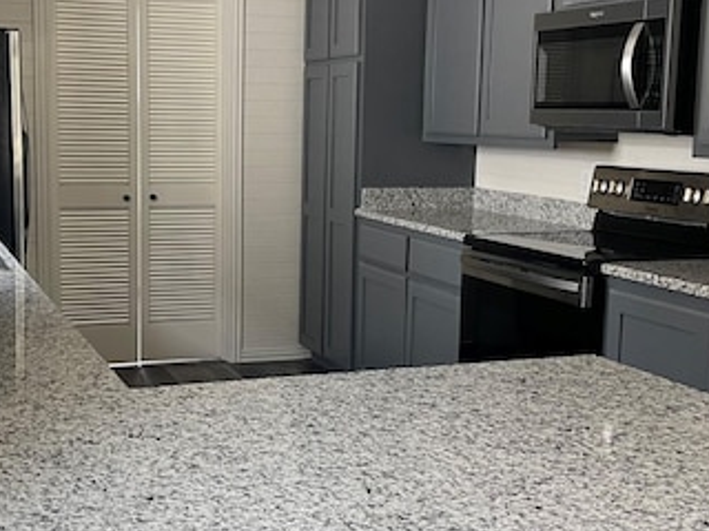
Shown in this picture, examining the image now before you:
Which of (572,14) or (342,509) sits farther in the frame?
(572,14)

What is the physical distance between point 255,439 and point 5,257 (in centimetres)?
216

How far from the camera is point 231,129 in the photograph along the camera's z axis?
18.3 feet

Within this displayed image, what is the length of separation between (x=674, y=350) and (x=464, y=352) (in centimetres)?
122

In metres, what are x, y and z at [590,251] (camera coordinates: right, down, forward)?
(0.75, -0.05, 3.51)

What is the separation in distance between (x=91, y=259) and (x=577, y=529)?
14.8 ft

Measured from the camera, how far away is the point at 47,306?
2484 millimetres

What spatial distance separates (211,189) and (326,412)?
416cm

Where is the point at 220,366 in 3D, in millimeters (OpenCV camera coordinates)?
(-715, 535, 5678)

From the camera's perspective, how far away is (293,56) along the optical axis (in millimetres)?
5634

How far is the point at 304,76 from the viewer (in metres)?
5.62

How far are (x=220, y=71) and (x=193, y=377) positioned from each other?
1.58 m

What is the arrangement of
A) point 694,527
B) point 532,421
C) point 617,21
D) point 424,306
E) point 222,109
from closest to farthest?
point 694,527
point 532,421
point 617,21
point 424,306
point 222,109

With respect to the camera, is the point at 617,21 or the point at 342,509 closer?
the point at 342,509

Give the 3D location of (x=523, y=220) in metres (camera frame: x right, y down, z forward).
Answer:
(0.74, -0.20, 4.76)

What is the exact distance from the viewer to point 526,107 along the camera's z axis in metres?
4.31

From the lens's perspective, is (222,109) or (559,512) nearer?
(559,512)

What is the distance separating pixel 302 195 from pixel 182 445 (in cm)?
437

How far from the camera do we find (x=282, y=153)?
569 cm

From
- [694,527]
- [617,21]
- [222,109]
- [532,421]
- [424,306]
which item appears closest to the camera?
[694,527]

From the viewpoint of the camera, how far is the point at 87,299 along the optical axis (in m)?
5.40

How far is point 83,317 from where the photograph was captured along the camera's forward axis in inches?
213

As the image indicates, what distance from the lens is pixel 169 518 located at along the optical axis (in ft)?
3.70
